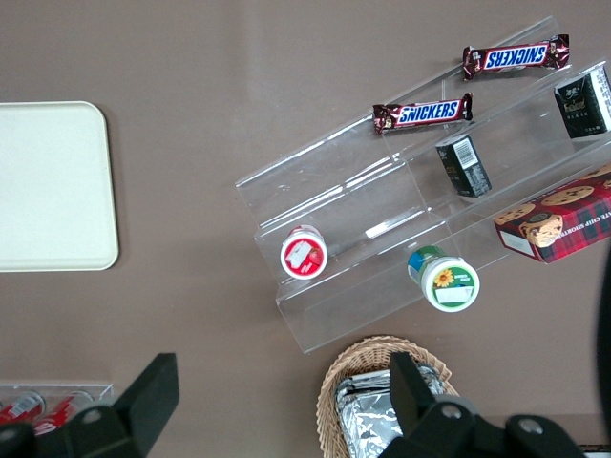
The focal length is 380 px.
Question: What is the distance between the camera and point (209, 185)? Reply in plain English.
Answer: The camera sees point (209, 185) at a depth of 22.4 inches.

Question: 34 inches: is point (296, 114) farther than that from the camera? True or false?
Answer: false

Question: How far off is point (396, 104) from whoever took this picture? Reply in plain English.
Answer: Point (396, 104) sits 20.7 inches from the camera.

